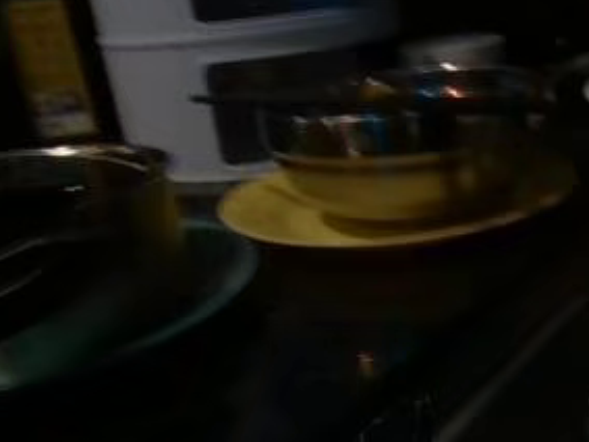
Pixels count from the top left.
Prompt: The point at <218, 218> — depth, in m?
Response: The range from the camera to the point at <218, 218> is 0.55 metres.

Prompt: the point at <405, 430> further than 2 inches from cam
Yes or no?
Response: yes

